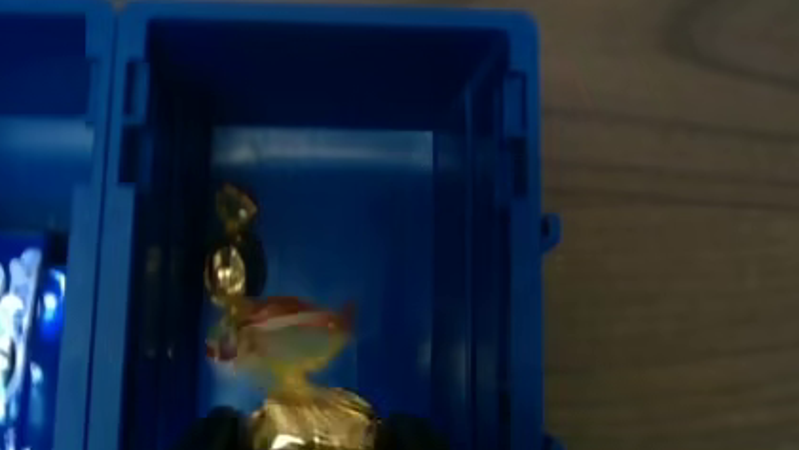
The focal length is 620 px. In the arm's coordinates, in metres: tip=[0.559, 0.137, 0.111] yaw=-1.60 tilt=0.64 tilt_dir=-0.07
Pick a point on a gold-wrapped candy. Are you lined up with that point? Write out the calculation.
Gold-wrapped candy: at (314, 439)
Spot straight below the gripper: (327, 409)
Offset right in the image ≈ -0.002 m
Offset up in the image ≈ -0.002 m
Image right, in the arm's axes = (cos(yaw), sin(yaw)) = (cos(-1.60), sin(-1.60)) = (-0.029, -1.000)
Image up, in the arm's axes = (-sin(yaw), cos(yaw)) = (1.000, -0.029)
Move = offset right * image right + offset up * image up = -0.002 * (-0.029, -1.000) + (-0.002) * (1.000, -0.029) = (-0.002, 0.002) m
Target = tip + move = (0.559, 0.137) + (-0.002, 0.002) = (0.557, 0.139) m
Length of the move = sqrt((-0.002)^2 + 0.002^2) = 0.003 m
Lined up (within 0.02 m)? 0.003 < 0.02, so yes
